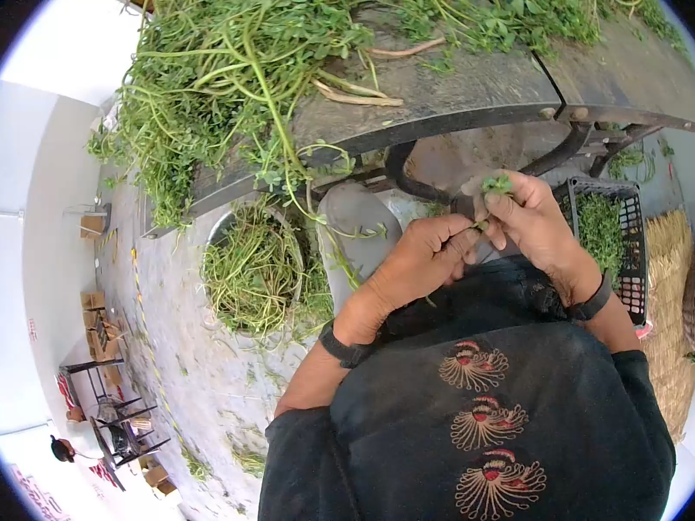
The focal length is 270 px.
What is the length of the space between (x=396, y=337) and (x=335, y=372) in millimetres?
78

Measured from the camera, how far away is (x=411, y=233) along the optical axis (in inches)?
9.49

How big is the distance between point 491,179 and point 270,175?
23.4 cm

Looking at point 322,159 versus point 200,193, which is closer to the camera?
point 322,159

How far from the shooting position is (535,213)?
195mm

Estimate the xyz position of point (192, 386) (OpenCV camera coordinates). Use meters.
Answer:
(-1.037, 0.822, 1.410)

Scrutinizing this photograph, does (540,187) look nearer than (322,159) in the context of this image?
Yes

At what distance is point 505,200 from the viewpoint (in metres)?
0.206

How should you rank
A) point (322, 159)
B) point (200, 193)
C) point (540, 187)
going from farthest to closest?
point (200, 193)
point (322, 159)
point (540, 187)

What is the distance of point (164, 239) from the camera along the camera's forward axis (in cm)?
145.7

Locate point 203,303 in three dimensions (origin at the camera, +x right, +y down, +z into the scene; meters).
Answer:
(-0.810, 0.237, 1.330)

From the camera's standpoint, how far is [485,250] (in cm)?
38.8

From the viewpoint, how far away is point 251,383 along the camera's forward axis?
1.205 meters

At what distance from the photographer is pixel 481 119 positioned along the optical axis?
0.241 m

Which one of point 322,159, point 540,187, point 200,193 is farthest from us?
point 200,193

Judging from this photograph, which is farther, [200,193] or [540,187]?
[200,193]

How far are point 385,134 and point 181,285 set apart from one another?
5.237 feet

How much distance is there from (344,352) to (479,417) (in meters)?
0.153

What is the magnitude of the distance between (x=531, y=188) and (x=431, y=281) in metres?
0.133

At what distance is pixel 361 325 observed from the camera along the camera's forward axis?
0.841 ft

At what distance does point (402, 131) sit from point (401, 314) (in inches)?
8.56

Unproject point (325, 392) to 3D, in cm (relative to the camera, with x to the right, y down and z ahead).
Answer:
(-2.5, 14.6, 27.0)

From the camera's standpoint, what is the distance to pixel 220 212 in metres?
1.320
